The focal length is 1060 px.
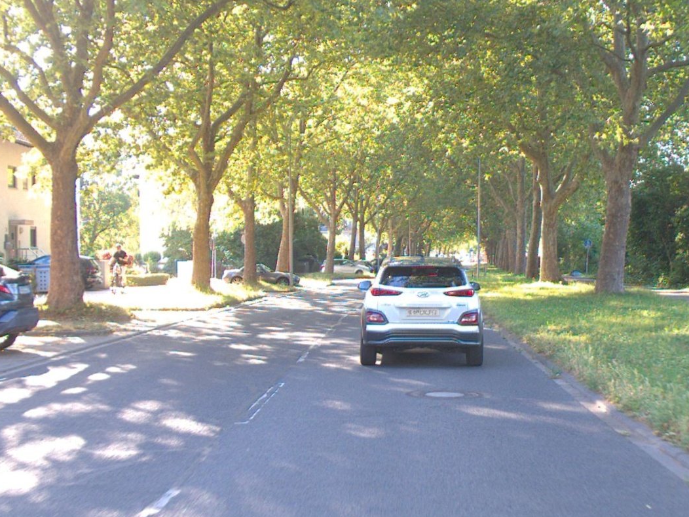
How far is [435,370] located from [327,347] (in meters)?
4.12

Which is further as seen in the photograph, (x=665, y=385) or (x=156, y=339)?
(x=156, y=339)

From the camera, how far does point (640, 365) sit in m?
12.9

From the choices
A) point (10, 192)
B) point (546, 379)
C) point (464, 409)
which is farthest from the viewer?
point (10, 192)

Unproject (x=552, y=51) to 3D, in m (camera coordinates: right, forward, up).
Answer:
(5.53, 27.84, 5.25)

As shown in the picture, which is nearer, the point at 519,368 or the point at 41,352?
the point at 519,368

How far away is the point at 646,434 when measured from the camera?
31.3ft

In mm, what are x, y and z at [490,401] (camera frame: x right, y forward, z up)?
(1605, 11580, -1503)

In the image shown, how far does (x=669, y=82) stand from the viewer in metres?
35.4

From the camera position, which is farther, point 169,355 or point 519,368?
point 169,355

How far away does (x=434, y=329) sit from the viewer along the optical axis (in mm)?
14494

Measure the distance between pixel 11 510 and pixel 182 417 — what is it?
382 cm

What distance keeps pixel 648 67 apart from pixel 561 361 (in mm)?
22553

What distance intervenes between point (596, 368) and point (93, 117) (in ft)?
52.8

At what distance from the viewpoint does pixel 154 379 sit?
1374 cm

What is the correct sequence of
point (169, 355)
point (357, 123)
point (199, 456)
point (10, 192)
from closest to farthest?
1. point (199, 456)
2. point (169, 355)
3. point (10, 192)
4. point (357, 123)

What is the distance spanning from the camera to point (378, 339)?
47.9ft

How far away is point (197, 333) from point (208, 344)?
280cm

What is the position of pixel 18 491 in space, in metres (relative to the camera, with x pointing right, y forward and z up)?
(-2.16, 7.20, -1.48)

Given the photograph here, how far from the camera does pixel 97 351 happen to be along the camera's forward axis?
17.7m

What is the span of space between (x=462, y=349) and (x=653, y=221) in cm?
4074

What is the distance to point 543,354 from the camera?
1682cm

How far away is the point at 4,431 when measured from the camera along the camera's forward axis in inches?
386
